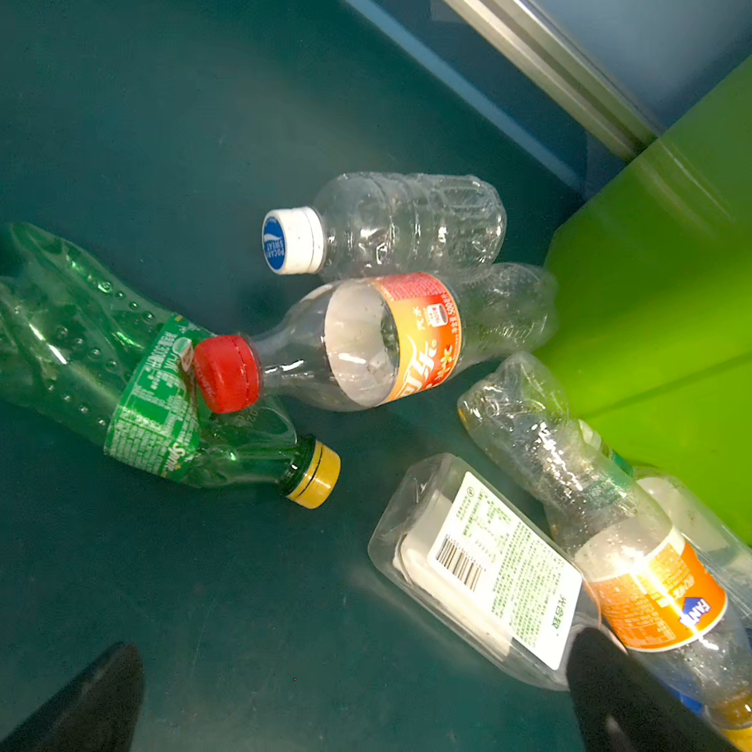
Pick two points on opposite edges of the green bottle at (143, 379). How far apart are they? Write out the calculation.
True span ~ 5.6 cm
Endpoints: (106, 452), (177, 314)
Apparent span = sqrt((177 - 106)**2 + (452 - 314)**2) = 155 px
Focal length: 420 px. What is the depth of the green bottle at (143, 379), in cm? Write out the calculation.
Depth = focal length * true span / apparent span = 420 * 5.6 / 155 = 15.2 cm
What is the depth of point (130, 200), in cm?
21.7
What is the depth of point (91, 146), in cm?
21.6
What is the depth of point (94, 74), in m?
0.228
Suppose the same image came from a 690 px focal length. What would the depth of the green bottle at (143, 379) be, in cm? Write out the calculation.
Depth = focal length * true span / apparent span = 690 * 5.6 / 155 = 24.9 cm
